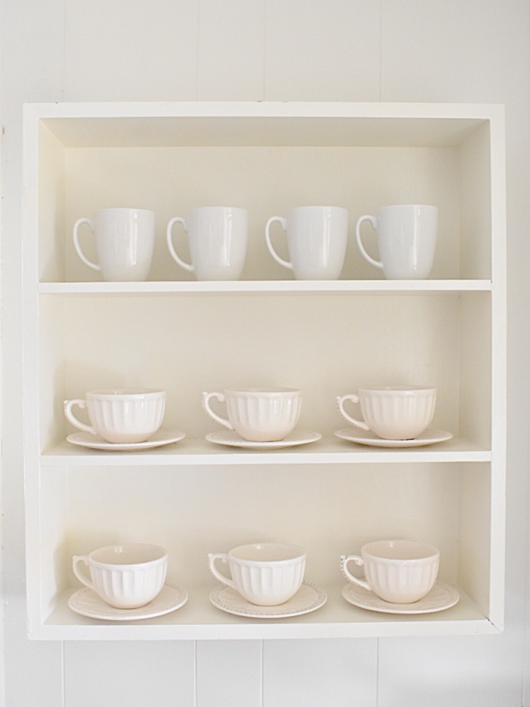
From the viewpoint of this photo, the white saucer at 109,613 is 1.36 m away.
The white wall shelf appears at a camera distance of 1.50 m.
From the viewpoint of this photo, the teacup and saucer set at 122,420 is 1.35 m away.
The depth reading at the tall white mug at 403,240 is 1.37 m.
